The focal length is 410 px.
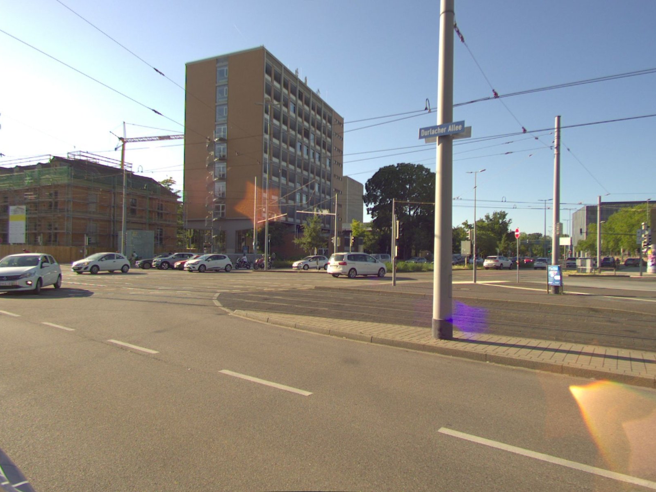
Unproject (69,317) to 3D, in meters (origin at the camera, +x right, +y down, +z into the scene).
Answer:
(-6.27, 1.69, 9.67)

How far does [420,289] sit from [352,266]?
7.80 meters

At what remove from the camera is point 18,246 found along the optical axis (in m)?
48.6

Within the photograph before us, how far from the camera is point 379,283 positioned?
23072 mm

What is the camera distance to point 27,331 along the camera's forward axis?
7.74 m

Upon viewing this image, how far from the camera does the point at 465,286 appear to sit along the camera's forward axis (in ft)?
74.1

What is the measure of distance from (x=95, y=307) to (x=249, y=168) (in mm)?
64950

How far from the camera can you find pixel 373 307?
13.2m

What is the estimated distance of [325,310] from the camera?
12.0 meters

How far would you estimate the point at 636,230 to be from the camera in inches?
2652

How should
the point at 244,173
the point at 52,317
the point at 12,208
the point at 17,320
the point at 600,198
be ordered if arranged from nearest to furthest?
the point at 17,320 → the point at 52,317 → the point at 600,198 → the point at 12,208 → the point at 244,173

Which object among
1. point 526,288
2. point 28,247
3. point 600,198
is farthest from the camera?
point 28,247

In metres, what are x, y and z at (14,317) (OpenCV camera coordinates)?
(-7.52, 1.67, 9.54)

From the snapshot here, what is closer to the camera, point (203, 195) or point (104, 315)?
point (104, 315)

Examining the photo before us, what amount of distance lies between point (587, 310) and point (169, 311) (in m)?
12.6

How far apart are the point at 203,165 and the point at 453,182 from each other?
3025 inches

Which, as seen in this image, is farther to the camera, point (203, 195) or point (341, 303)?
point (203, 195)

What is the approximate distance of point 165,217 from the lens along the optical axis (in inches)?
2680

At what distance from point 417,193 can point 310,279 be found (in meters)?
56.8

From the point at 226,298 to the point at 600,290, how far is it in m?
18.1

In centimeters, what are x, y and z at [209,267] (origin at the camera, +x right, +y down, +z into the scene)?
(-951, 171, 3237)

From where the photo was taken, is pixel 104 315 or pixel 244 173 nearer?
pixel 104 315

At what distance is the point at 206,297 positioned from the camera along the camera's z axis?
15.0 meters
